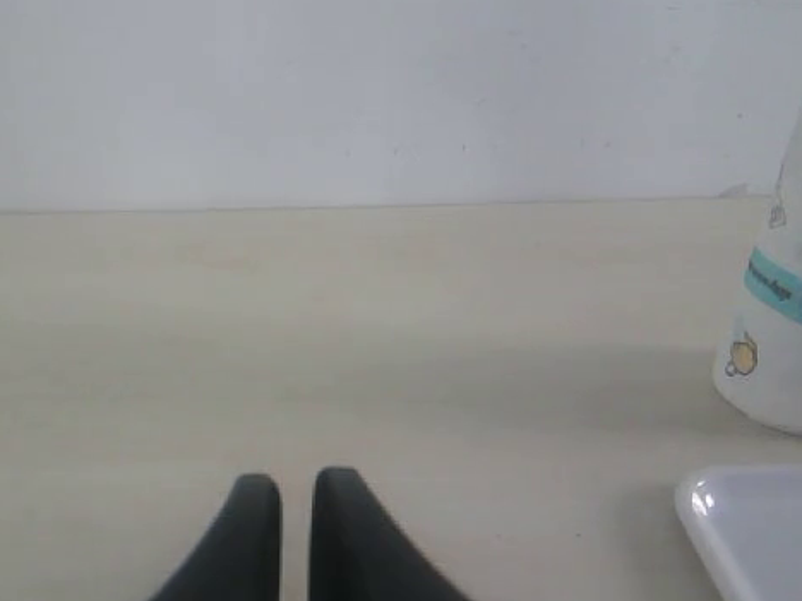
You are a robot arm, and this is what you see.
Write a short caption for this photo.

A robot gripper faces a mostly empty pale tabletop, with a white container-like object and a white tray partly visible at the right.

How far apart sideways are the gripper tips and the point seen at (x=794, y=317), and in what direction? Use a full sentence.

The left-right offset of the point seen at (x=794, y=317) with respect to the end effector is 23.4 cm to the right.

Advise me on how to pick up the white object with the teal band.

Move the gripper to the right until the whole object is in view, then grasp it gently by its sides and keep it upright.

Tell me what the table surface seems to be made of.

It looks like light-colored wood or a wood-look laminate.

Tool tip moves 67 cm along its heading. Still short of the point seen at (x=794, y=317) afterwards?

No.

